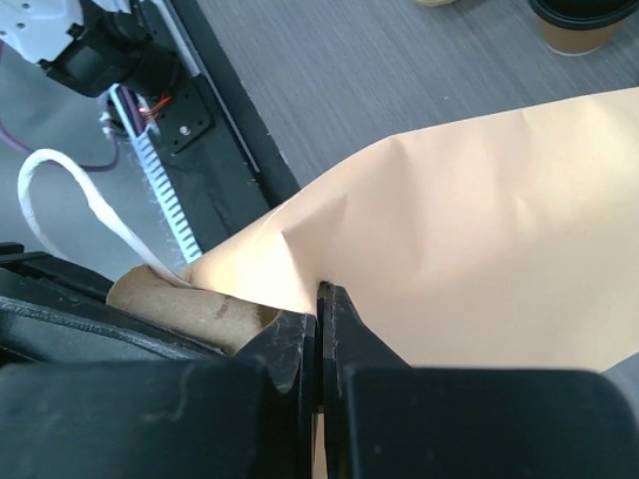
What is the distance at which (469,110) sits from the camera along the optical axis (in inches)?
16.91

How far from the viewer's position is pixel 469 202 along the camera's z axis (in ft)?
0.599

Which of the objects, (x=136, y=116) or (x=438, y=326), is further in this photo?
(x=136, y=116)

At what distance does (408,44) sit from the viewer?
1.492 feet

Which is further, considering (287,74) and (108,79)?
(287,74)

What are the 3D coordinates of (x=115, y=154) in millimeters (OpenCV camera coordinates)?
(-263, -110, 598)

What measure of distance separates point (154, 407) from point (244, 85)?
1.758 ft

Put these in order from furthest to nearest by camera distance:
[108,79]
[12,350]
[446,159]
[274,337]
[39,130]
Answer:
[39,130] → [108,79] → [446,159] → [12,350] → [274,337]

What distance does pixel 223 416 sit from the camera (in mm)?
33

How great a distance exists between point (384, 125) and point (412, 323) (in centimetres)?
32.4

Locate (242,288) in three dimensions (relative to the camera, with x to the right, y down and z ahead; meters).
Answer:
(-0.023, 0.015, 0.139)

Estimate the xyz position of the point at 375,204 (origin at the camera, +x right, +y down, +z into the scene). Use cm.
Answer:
(2.0, -1.2, 16.1)

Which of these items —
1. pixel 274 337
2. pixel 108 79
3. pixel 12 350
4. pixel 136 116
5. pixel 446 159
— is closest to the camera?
pixel 274 337

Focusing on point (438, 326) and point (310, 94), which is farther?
point (310, 94)

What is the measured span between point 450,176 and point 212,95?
43.1 centimetres

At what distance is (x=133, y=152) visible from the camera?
1.945 ft

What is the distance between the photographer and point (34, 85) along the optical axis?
672mm

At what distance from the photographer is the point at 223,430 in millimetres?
33

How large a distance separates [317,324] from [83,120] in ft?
2.099

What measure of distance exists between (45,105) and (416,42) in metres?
0.532

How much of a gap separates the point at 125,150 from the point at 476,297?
53.4 cm

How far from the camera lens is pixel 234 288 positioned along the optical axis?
0.142 metres

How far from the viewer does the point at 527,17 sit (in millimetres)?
411
